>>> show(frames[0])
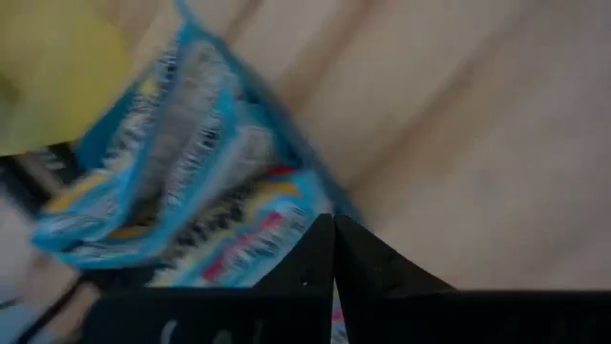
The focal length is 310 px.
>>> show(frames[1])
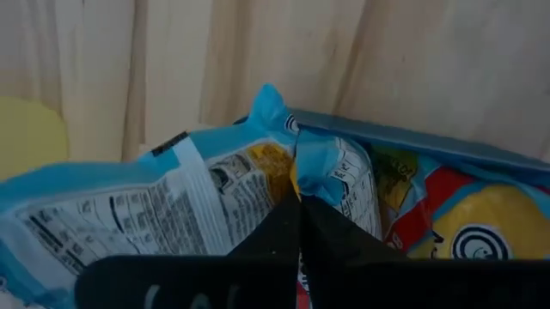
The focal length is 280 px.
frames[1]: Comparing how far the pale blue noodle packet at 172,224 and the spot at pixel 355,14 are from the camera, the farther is the spot at pixel 355,14.
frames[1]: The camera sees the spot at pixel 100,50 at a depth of 7.7 inches.
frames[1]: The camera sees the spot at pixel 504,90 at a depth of 6.6 inches.
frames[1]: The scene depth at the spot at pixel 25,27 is 7.8 inches.
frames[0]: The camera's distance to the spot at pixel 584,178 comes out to 7.7 inches.
